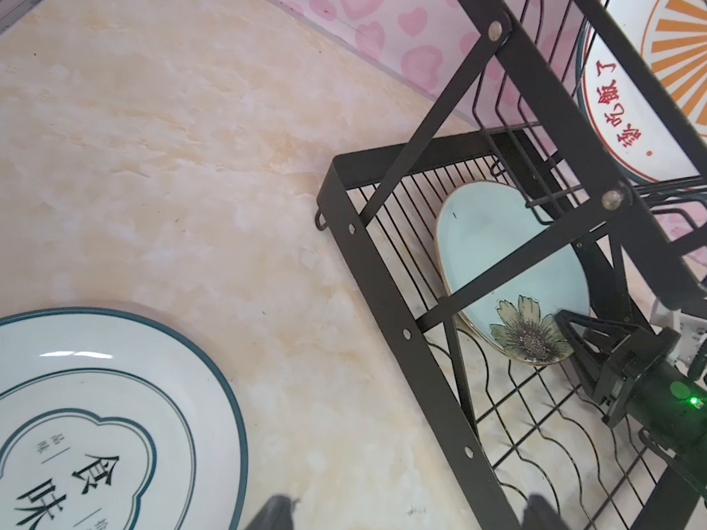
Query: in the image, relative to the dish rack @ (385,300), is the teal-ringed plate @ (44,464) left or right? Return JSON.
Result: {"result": "left"}
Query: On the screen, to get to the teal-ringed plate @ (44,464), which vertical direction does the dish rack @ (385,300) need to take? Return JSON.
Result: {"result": "down"}
